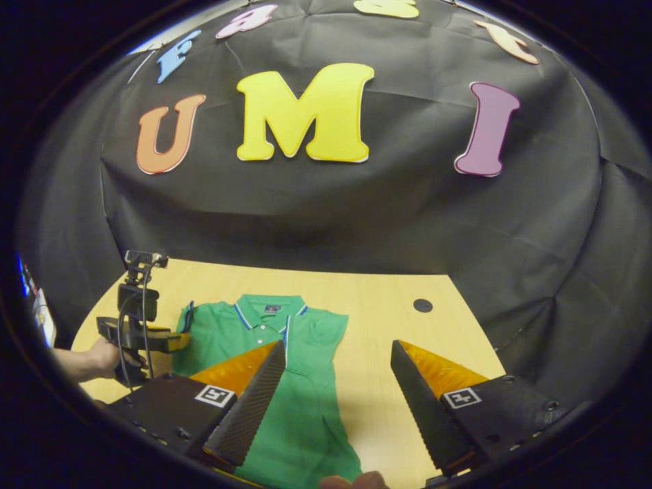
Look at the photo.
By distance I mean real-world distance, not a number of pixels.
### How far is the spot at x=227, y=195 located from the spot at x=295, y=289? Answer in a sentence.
They're about 35.4 cm apart.

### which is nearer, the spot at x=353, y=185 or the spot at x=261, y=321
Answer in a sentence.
Pretty sure it's the spot at x=261, y=321.

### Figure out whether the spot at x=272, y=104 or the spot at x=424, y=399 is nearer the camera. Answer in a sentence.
It's the spot at x=424, y=399.

